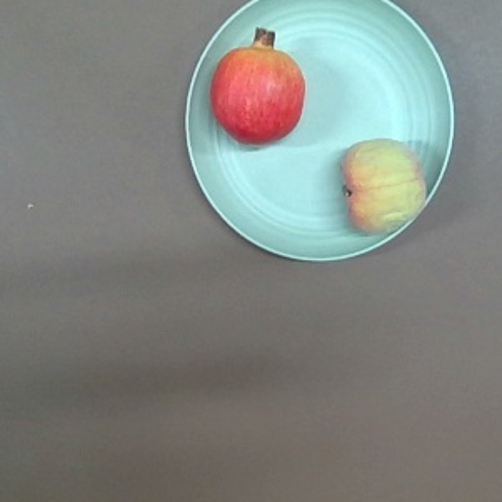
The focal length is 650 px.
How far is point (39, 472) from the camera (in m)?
0.644
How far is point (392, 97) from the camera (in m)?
0.541
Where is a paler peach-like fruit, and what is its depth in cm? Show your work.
Pixel: (384, 185)
Opposite edges: (377, 138), (392, 231)
Size in pixels = √((392 - 377)² + (231 - 138)²) = 94 px
True size ≈ 7.5 cm
Distance from the camera = focal length · true size / size in pixels = 650 · 7.5 / 94 = 51.9 cm
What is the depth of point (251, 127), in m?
0.480
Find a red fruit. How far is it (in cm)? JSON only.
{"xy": [259, 92], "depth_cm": 46.5}
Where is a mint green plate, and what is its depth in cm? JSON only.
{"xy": [349, 70], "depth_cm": 53.9}
